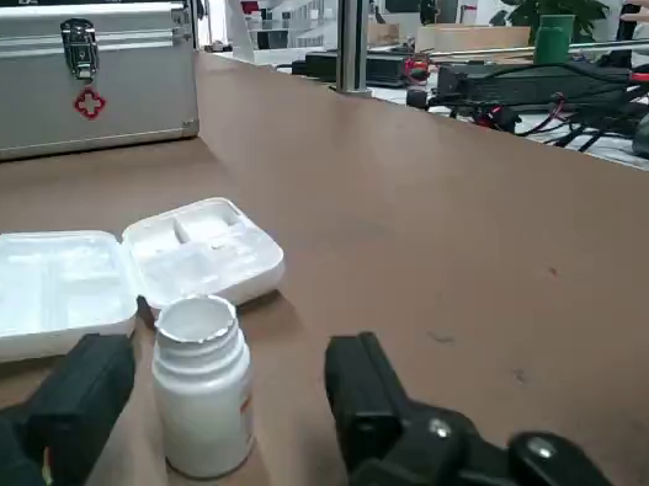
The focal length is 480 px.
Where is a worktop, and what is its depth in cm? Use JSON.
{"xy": [418, 214], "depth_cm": 35.8}
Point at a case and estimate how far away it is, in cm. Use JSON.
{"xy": [74, 74], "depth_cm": 50.7}
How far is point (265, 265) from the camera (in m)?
0.25
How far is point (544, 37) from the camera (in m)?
0.86
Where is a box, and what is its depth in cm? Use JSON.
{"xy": [122, 276], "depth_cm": 26.1}
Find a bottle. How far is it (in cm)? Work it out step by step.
Position in the image: (200, 386)
Opposite edges: (155, 389), (251, 385)
Span in pixels = √((251 − 155)² + (389 − 385)²) = 96 px
Physical span ≈ 3.1 cm
Distance = focal length × physical span ÷ span in pixels = 480 × 3.1 ÷ 96 = 15.5 cm
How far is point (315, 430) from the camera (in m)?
0.18
